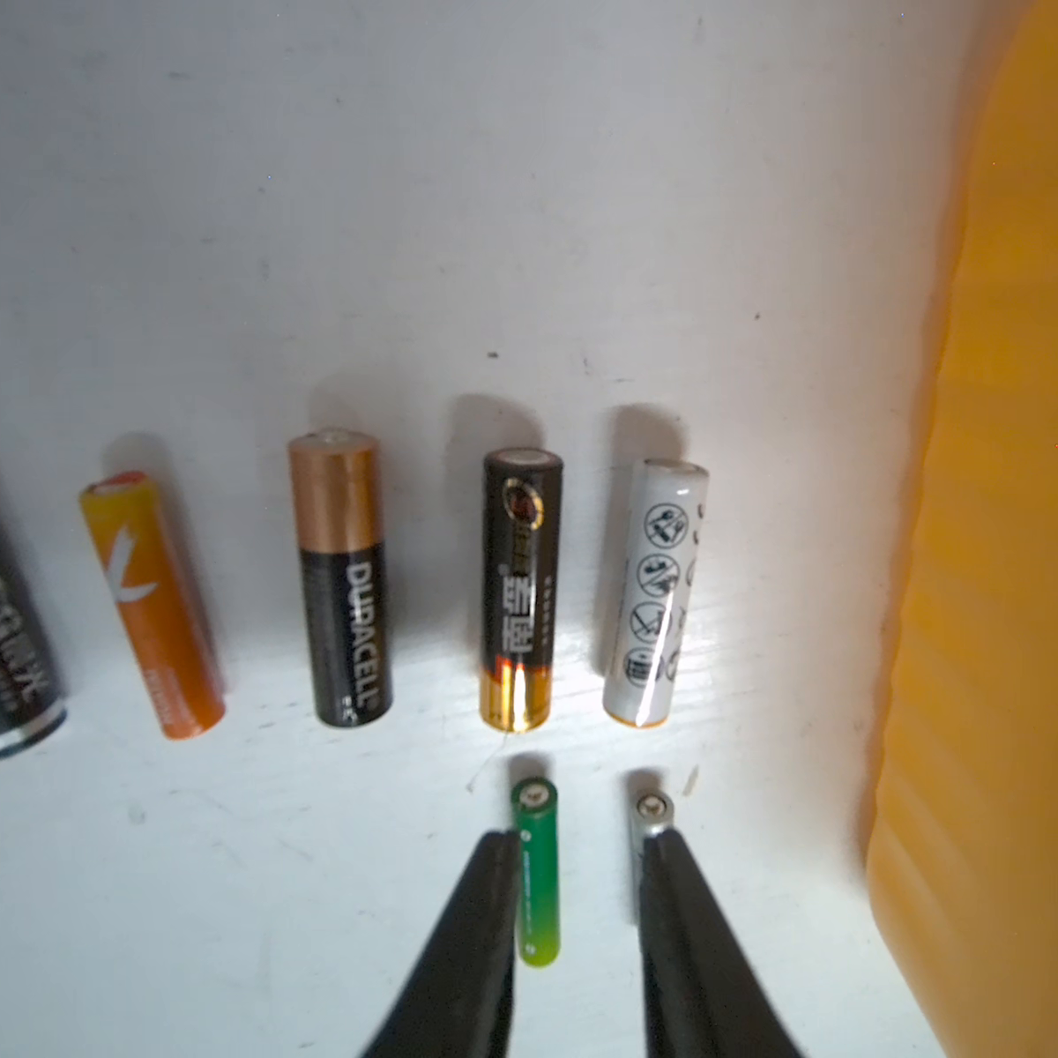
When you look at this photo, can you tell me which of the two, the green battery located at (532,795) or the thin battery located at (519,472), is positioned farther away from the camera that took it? the green battery
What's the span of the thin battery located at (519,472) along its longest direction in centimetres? approx. 5.0 centimetres
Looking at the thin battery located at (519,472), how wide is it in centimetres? approx. 1.3 centimetres
